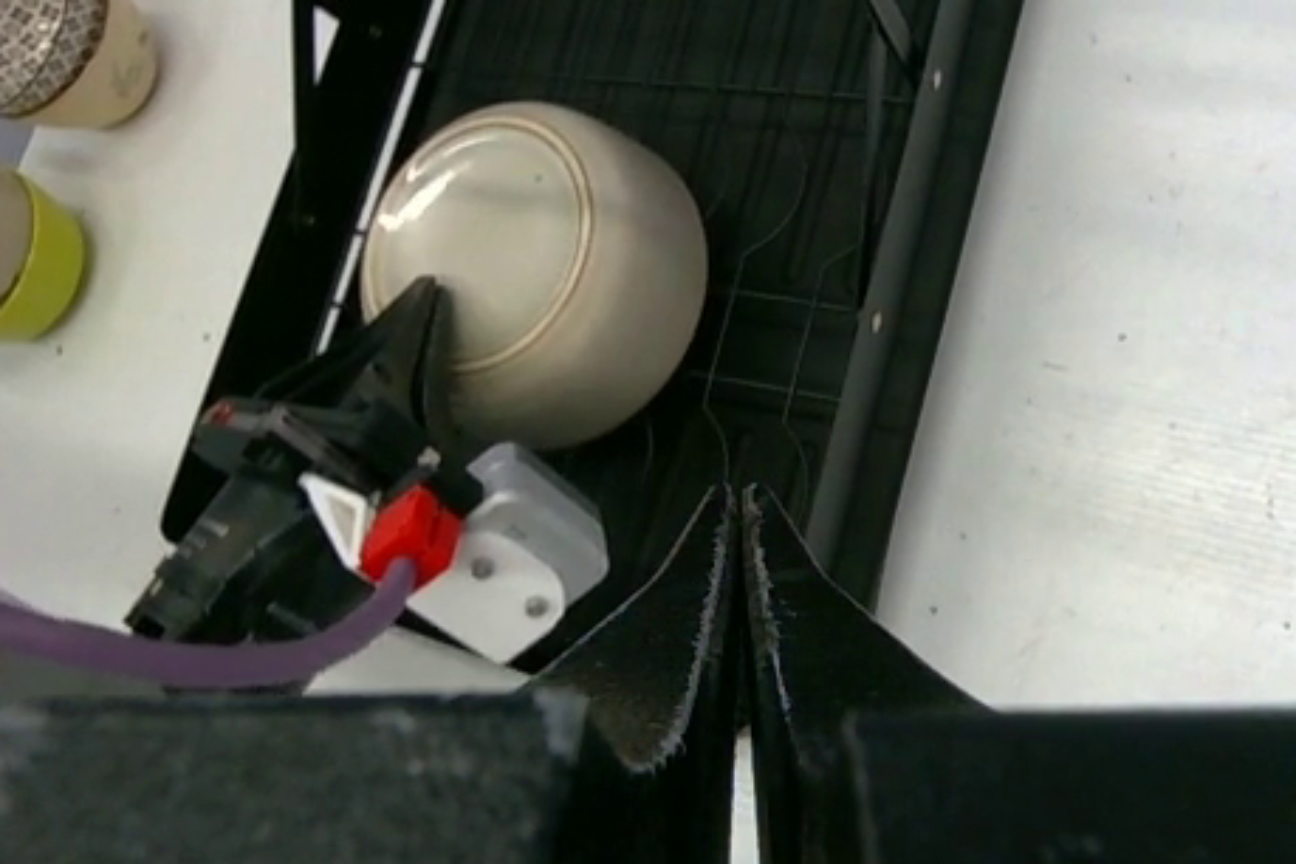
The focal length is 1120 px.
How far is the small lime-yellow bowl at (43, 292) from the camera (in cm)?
66.9
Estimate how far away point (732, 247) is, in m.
0.497
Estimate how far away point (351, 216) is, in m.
0.530
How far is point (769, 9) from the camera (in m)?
0.515
